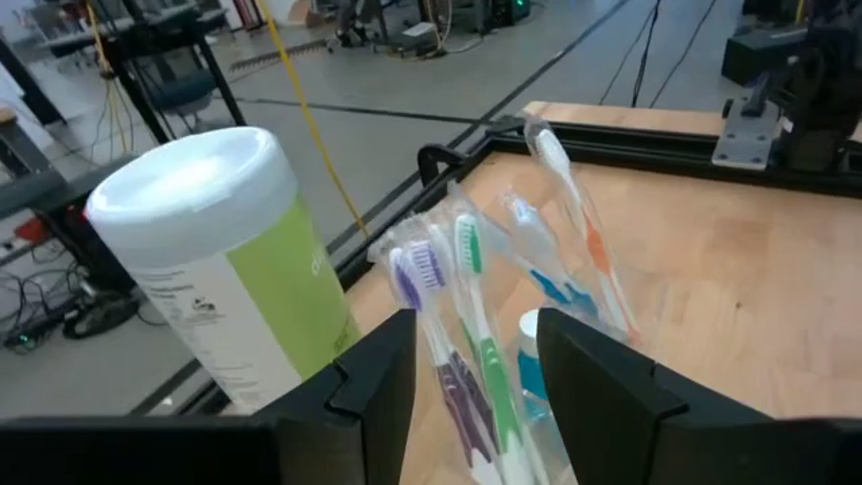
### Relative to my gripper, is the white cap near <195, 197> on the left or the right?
The white cap near <195, 197>? left.

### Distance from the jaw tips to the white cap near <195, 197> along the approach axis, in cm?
I'd say 10.5 centimeters.

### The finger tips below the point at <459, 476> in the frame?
No.

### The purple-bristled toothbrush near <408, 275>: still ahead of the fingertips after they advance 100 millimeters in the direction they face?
no

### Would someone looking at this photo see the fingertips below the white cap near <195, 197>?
Yes.

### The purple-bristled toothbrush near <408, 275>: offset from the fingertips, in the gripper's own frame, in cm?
Move 2.2 centimeters left, 2.4 centimeters down and 8.4 centimeters forward.

